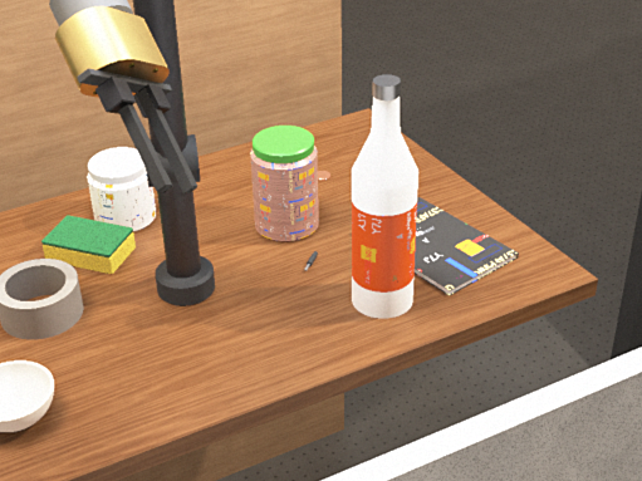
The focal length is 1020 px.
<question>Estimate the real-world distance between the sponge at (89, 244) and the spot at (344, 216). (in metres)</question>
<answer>About 0.36 m</answer>
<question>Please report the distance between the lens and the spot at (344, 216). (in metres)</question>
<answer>About 1.45 m</answer>
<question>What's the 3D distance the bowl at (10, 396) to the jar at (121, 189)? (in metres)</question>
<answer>About 0.35 m</answer>
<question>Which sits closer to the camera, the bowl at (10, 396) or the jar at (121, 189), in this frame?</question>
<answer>The bowl</answer>
